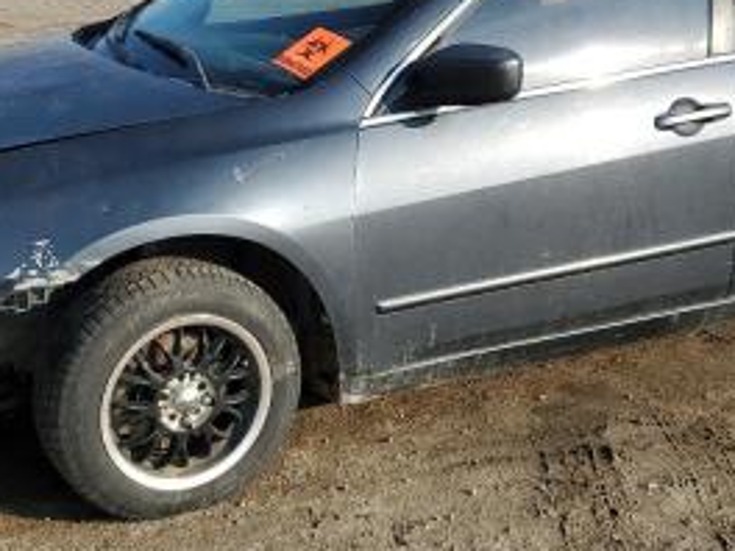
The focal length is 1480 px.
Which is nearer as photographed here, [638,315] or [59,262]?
[59,262]

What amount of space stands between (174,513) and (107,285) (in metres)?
0.66

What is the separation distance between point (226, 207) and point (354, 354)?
0.58 m

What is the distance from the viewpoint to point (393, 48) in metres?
4.11

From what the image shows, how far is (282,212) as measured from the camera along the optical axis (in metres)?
3.88

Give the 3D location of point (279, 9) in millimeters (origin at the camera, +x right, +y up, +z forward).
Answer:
(-276, 839, 4664)

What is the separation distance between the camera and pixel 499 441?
447 cm

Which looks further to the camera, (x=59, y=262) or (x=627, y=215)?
(x=627, y=215)

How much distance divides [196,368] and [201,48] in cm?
117

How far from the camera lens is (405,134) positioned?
4047 millimetres

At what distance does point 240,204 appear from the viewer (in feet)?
12.6

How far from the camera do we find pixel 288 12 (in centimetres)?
461

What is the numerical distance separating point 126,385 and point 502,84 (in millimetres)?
1273

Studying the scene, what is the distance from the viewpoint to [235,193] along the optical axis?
12.6 ft

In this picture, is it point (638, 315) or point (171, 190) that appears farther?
point (638, 315)

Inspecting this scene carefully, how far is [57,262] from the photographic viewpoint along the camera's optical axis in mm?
3686

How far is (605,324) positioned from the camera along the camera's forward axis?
4445 mm

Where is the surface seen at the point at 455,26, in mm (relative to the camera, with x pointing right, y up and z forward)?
(249, 707, 4187)

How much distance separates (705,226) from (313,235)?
1.31m

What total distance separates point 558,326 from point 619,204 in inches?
15.8

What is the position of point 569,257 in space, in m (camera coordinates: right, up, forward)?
(0.59, 0.05, 4.30)
